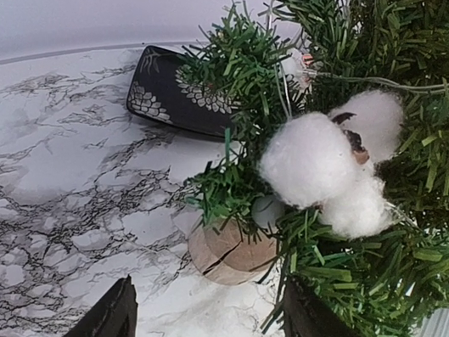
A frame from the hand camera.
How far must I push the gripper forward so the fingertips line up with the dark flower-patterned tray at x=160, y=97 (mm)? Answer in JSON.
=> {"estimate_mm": 363}
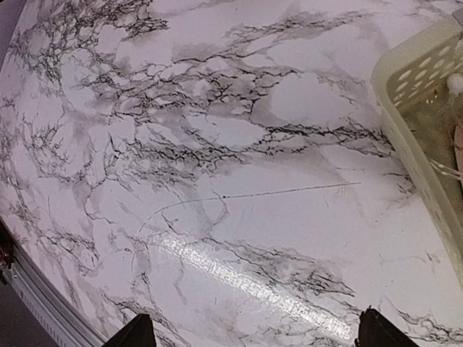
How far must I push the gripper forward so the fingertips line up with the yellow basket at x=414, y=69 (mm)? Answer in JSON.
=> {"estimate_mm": 74}
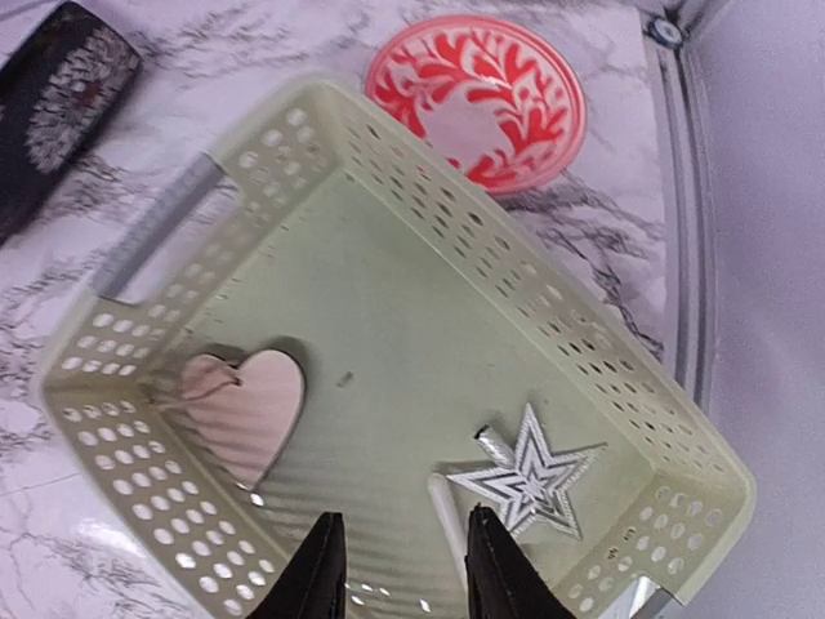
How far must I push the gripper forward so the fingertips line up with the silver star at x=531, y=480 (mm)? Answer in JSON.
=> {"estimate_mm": 100}
